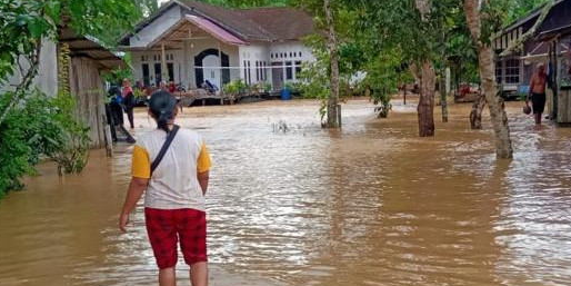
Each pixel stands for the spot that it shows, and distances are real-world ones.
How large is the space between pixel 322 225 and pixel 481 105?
13314mm

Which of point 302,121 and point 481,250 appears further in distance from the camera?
point 302,121

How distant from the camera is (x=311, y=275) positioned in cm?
592

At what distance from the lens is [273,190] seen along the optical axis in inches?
407

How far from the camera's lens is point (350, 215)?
831 cm

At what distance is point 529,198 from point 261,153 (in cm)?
752

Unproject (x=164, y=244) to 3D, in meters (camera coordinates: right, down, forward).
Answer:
(-0.84, 0.70, 5.19)

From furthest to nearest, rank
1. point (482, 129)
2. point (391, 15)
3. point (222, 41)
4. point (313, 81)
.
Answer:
point (222, 41), point (313, 81), point (482, 129), point (391, 15)

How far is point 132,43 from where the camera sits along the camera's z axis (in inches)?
1615

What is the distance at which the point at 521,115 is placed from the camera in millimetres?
24373

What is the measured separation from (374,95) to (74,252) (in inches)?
740

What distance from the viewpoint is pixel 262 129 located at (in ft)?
72.1

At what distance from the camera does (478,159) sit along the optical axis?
12.8 meters

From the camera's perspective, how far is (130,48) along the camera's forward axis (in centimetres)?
3947

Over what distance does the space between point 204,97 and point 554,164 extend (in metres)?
27.8

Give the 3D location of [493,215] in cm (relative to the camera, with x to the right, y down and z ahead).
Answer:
(225, 78, 789)

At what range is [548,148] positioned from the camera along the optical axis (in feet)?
45.7

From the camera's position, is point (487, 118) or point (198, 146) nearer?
point (198, 146)

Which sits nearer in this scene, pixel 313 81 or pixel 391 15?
pixel 391 15

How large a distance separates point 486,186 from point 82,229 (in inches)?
204

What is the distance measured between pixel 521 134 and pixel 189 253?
44.4ft

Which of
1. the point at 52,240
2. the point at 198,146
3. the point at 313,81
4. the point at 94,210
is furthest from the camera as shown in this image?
the point at 313,81

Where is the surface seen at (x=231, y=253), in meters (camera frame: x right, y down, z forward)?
(-0.49, 1.01, 6.83)
